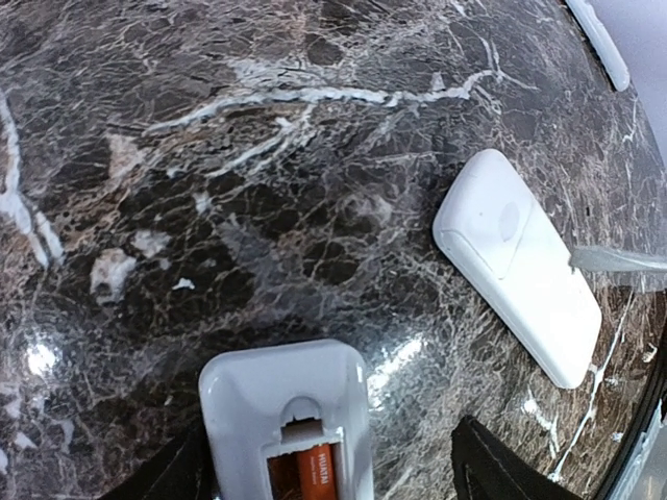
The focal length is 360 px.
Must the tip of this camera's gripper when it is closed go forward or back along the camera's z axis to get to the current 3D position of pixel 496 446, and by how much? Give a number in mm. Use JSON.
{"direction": "back", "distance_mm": 22}

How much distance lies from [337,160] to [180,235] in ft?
0.195

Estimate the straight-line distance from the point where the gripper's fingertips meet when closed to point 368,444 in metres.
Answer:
0.015

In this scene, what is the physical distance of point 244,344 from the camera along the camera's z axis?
0.105m

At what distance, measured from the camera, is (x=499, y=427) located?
0.146 metres

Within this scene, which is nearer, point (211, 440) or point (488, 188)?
point (211, 440)

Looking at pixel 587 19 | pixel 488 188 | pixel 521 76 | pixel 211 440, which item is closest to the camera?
pixel 211 440

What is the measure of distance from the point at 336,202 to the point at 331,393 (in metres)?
0.063

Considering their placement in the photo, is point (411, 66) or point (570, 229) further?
point (570, 229)

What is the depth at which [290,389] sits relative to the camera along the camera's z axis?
90mm

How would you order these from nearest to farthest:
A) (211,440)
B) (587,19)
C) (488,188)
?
(211,440) < (488,188) < (587,19)

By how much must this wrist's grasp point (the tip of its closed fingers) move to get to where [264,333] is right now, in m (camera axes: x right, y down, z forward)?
(-0.021, -0.029, 0.015)

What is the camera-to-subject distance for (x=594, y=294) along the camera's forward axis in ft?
0.642

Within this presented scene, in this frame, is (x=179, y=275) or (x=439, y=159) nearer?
(x=179, y=275)

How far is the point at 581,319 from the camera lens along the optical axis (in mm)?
154

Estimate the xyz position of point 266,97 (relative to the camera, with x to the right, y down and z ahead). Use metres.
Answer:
(-0.020, -0.054, 0.116)

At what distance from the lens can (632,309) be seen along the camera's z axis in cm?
22.9

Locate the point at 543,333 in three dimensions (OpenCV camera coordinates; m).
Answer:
(0.100, 0.038, 0.139)

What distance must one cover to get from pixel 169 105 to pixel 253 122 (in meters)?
0.029

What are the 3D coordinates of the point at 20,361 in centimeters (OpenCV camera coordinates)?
(-9.0, 3.3, 7.6)

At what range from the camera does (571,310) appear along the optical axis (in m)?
0.150

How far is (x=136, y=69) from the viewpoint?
0.322ft

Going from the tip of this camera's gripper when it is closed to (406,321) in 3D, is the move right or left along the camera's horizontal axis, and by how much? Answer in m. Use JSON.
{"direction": "right", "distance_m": 0.028}

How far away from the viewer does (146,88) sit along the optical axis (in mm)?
100

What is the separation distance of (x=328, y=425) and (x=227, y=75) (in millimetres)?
117

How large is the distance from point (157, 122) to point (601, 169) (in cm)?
30.4

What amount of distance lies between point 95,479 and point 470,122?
0.210m
